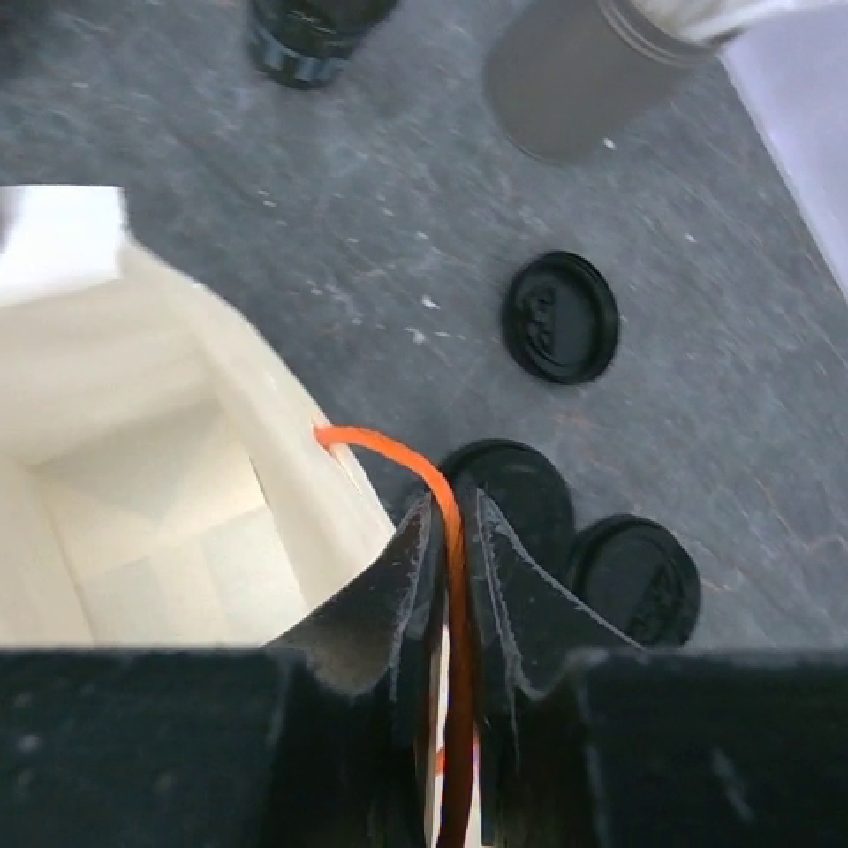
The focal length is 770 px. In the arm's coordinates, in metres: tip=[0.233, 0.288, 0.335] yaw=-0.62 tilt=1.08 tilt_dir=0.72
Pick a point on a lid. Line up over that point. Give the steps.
Lid: pixel (557, 308)
Spot straight below the gripper: (244, 529)
Gap right in the picture: about 0.208 m
Gap up in the picture: about 0.155 m
Picture right, in the arm's axes = (cos(yaw), sin(yaw)) = (cos(-0.62), sin(-0.62)) = (0.814, -0.581)
Picture up, in the arm's axes = (-sin(yaw), cos(yaw)) = (0.581, 0.814)
Move = gap right * picture right + gap up * picture up = 0.208 * (0.814, -0.581) + 0.155 * (0.581, 0.814) = (0.259, 0.005) m
Target = tip + move = (0.233, 0.288) + (0.259, 0.005) = (0.492, 0.293) m
Distance to move = sqrt(0.259^2 + 0.005^2) = 0.259 m
Already lined up (within 0.02 m)? 0.259 >= 0.02, so no
